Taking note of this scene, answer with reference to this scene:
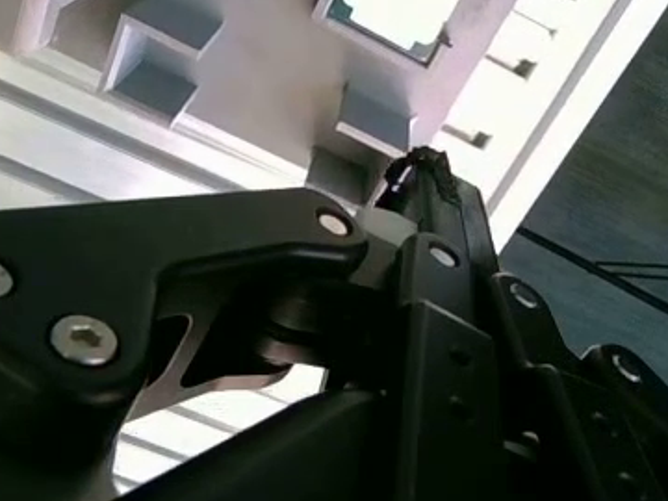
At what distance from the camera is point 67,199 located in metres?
0.389

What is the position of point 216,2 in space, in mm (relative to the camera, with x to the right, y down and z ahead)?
(-50, -107, 321)

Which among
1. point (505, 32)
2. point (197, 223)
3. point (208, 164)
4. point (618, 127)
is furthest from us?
point (618, 127)

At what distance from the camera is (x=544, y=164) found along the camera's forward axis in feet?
1.157

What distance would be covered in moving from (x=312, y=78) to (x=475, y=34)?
0.248 feet

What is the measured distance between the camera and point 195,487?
0.070 m

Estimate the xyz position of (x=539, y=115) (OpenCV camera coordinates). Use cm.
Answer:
(9.7, -6.4, 34.3)

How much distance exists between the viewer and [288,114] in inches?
13.60

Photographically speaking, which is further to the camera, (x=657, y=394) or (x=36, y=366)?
(x=657, y=394)

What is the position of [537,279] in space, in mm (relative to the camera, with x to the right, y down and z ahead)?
(384, 54, 1367)

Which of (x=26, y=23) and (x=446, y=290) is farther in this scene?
(x=26, y=23)

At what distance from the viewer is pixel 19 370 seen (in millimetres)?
72

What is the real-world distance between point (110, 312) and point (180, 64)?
0.899 feet

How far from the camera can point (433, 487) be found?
0.073 meters

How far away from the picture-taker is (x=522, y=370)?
106 mm

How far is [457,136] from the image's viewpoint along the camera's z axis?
0.354 metres

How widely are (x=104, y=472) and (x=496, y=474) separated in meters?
0.042

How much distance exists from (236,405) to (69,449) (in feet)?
1.280

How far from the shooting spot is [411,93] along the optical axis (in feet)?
1.096

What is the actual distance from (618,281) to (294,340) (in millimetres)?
1150

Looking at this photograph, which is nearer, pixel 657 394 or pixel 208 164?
pixel 657 394

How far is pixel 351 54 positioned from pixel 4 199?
0.199 meters

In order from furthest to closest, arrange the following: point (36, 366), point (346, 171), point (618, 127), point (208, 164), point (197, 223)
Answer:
point (618, 127)
point (208, 164)
point (346, 171)
point (197, 223)
point (36, 366)
